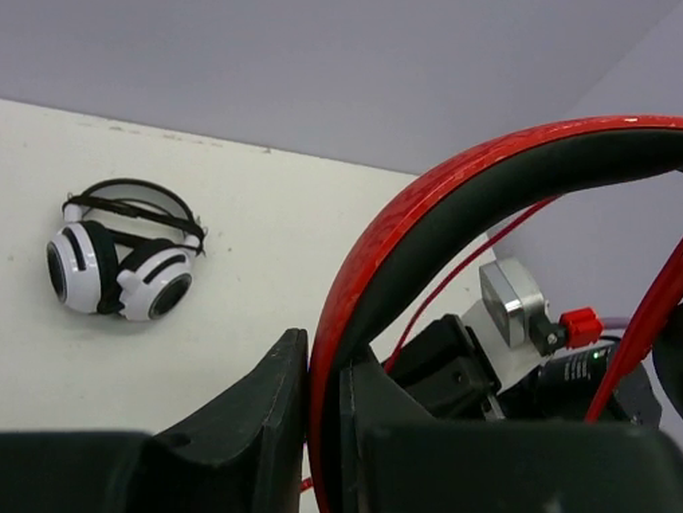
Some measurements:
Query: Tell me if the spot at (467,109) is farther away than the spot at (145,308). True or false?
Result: true
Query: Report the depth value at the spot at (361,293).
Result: 11 centimetres
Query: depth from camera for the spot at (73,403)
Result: 53 centimetres
